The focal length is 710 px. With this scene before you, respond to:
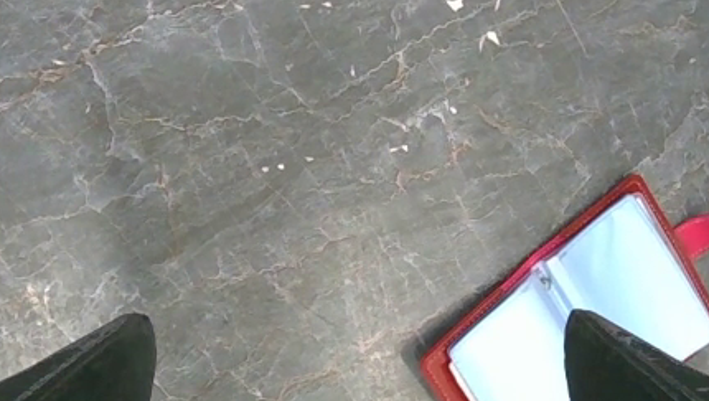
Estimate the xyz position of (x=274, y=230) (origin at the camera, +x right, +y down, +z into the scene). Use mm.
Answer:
(-36, 14, 326)

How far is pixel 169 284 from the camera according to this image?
1.024 ft

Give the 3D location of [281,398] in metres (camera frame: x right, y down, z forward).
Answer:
(-0.034, 0.092, 0.327)

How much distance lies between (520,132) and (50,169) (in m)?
0.221

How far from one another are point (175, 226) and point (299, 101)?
7.9 centimetres

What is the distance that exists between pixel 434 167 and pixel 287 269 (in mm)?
87

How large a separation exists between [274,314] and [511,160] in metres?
0.141

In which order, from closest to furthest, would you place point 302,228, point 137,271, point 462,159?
point 137,271
point 302,228
point 462,159

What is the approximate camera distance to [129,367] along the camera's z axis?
131mm

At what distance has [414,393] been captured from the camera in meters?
0.347

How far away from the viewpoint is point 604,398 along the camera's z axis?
0.121 metres

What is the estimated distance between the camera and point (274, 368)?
0.326 m

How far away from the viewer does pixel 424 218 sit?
13.65 inches

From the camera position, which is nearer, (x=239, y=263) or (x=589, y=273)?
(x=239, y=263)

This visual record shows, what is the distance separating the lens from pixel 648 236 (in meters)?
0.368

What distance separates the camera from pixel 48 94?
0.298m

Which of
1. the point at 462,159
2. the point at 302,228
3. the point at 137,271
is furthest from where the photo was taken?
the point at 462,159

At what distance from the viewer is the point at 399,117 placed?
0.343 m

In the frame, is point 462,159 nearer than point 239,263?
No

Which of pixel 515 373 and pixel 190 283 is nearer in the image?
pixel 190 283

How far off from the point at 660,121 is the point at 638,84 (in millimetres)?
24

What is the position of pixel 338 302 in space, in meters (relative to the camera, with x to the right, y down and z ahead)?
(-0.007, 0.048, 0.335)

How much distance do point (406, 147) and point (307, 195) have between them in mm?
54
